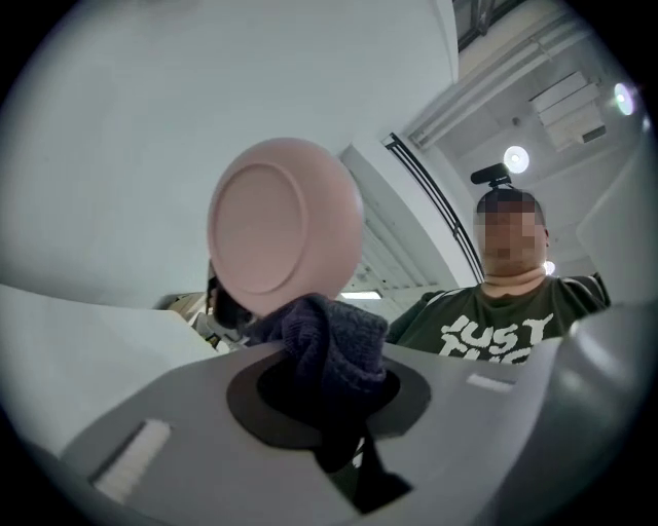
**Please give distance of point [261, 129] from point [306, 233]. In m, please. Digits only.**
0.546

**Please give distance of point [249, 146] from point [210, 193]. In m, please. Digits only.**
0.228

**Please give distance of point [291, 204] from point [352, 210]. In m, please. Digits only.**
0.063

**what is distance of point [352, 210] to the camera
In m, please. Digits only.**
0.154

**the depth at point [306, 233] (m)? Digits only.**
0.152

